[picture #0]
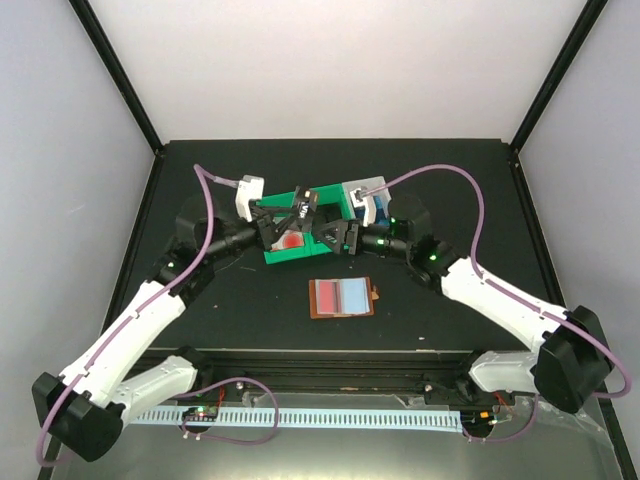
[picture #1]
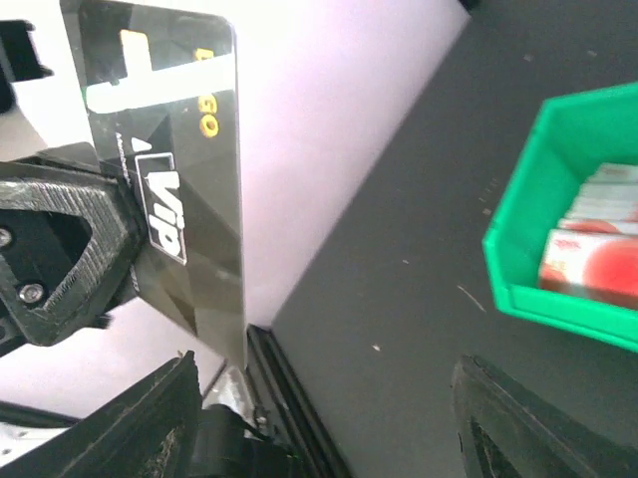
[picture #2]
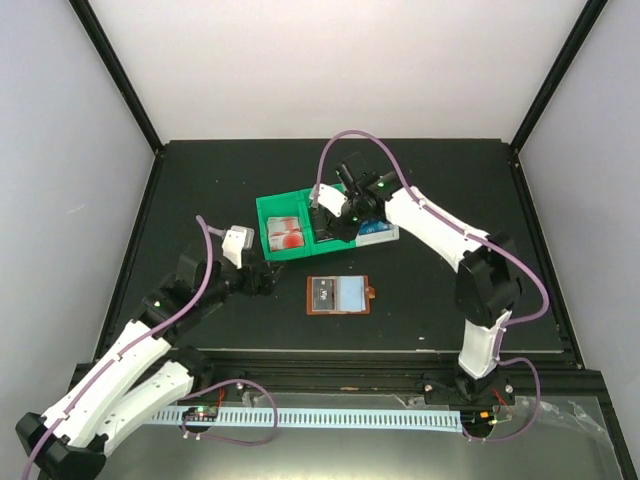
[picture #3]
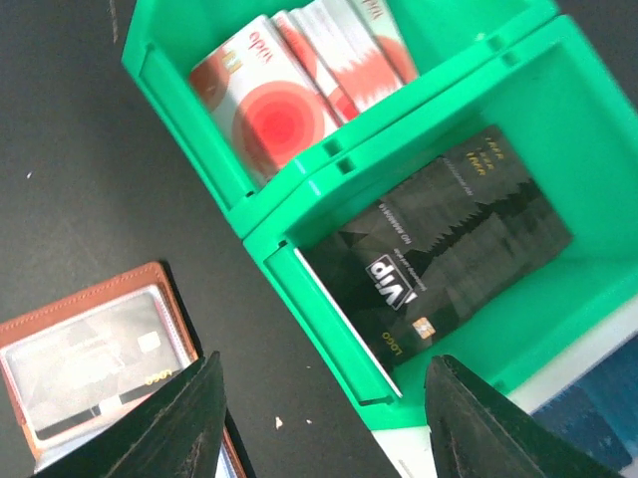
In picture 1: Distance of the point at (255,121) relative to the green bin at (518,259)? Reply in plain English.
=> They're about 0.475 metres apart.
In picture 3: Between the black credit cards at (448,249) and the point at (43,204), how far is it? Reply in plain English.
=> Close to 0.244 metres.
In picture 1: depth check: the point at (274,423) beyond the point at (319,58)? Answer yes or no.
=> No
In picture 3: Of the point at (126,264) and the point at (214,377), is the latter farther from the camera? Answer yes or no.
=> No
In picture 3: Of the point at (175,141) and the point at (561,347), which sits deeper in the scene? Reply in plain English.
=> The point at (175,141) is more distant.
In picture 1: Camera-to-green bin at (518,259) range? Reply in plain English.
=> Its depth is about 0.321 metres.
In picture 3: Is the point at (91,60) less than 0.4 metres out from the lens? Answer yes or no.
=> Yes
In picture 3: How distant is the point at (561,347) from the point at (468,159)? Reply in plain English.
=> Roughly 0.117 metres.
